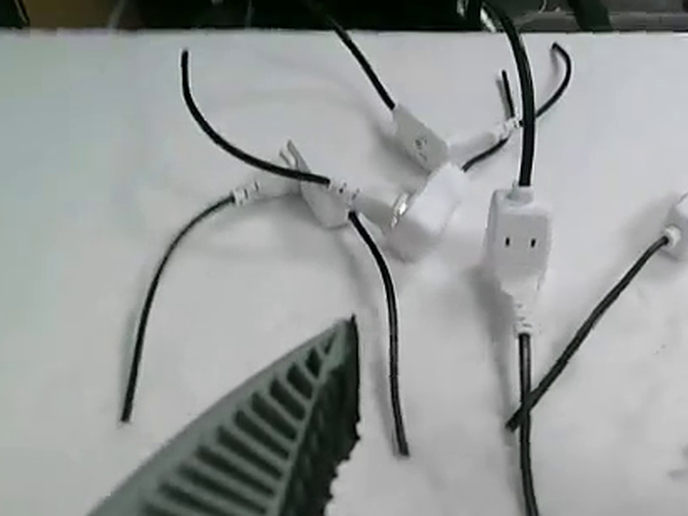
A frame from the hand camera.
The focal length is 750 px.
Question: how far is it the socket located at 521,240 to point 173,458
Answer: 25.7 centimeters

Question: how far is it point 528,426 to point 571,319
Answer: 6.2 centimeters

Question: how far is it point 323,108 to point 621,24
Answer: 156.9 centimeters

Question: how far is it point 663,72 to point 504,210
Answer: 22.4 centimeters

Question: Relative to the camera, is point 663,72 farther off than point 504,210? (yes/no)
Answer: yes

Question: How far into the scene is the socket located at 521,240, counting from the camera?
Answer: 32.9 centimeters

